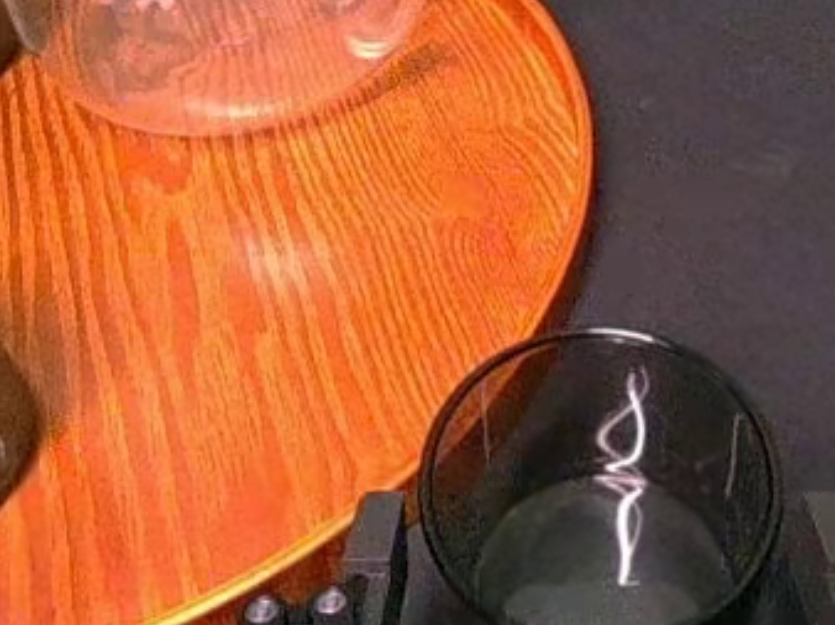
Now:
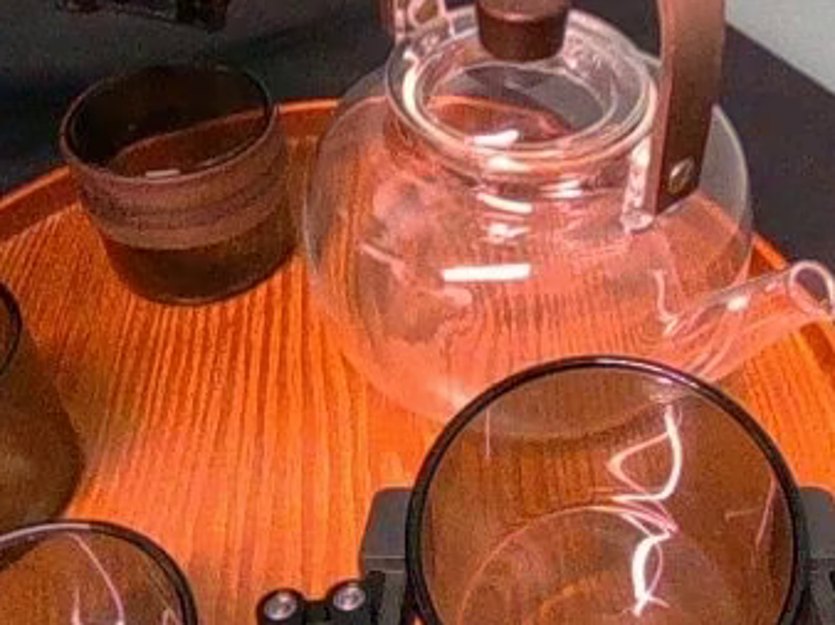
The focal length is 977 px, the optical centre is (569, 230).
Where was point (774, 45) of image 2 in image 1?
out of view
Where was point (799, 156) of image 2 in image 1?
out of view
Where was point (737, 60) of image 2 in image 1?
out of view
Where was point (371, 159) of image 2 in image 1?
out of view
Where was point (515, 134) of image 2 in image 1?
out of view
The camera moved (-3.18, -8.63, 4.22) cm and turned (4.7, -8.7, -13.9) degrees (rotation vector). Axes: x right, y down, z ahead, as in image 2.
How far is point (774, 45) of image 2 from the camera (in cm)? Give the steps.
Match in image 1: out of view, so can't triangulate
Depth by eye ≈ 49.4 cm
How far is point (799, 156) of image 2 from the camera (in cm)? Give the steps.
Match in image 1: out of view, so can't triangulate
Depth by eye ≈ 42.2 cm
